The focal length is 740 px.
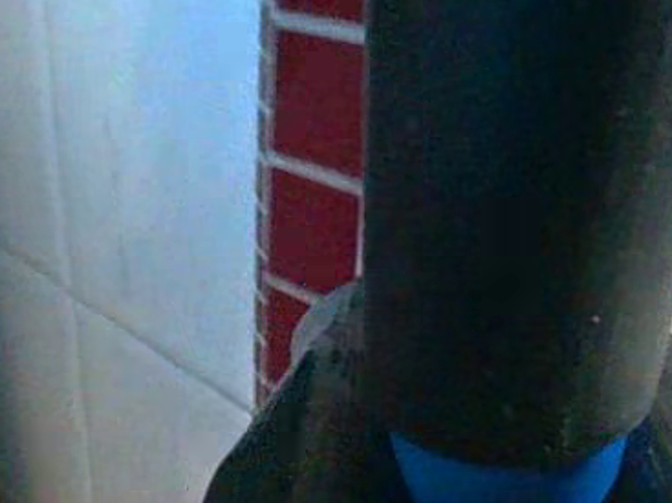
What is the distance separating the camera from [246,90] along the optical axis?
276mm

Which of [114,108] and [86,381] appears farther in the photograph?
[86,381]

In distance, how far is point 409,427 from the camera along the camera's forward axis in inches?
2.29

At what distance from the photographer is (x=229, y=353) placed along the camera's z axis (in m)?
0.330

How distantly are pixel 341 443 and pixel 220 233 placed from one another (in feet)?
0.837

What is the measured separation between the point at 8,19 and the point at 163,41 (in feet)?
0.479

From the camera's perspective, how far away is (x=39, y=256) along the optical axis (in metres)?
0.459

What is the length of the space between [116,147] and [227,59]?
103 millimetres

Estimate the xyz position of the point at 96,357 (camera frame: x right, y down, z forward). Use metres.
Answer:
(-0.135, 0.061, 0.438)

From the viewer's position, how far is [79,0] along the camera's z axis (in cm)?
35.2

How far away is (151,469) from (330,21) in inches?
11.42

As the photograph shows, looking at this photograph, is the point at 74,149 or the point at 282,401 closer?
the point at 282,401

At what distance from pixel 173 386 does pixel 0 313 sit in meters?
0.212

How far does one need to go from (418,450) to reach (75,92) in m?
0.354

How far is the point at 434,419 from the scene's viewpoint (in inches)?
2.22

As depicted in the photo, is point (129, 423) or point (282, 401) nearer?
point (282, 401)

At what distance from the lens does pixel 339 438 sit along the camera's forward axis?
0.062 metres

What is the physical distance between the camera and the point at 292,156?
0.842ft

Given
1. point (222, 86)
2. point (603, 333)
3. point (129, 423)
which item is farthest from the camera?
point (129, 423)

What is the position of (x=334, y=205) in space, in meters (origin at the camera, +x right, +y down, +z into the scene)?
(0.000, -0.015, 0.249)

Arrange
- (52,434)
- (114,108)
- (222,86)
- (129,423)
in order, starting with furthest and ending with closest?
(52,434) > (129,423) > (114,108) > (222,86)

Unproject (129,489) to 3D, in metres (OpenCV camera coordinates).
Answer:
(-0.122, 0.141, 0.451)

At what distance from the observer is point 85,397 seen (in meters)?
0.465
